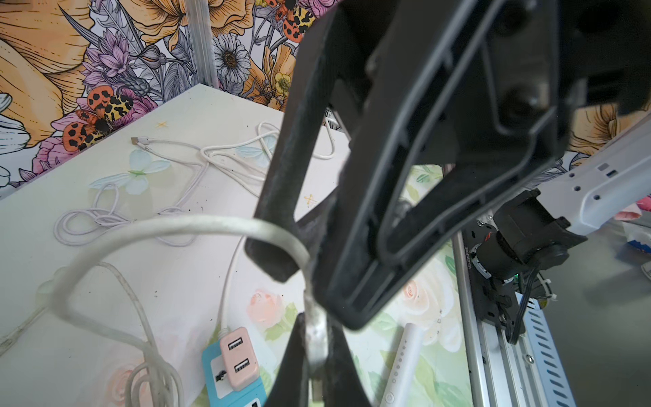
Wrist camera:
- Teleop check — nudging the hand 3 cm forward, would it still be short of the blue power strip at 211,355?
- Yes.
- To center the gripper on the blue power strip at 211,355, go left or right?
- Left.
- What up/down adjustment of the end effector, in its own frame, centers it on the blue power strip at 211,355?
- Down: 16.1 cm.
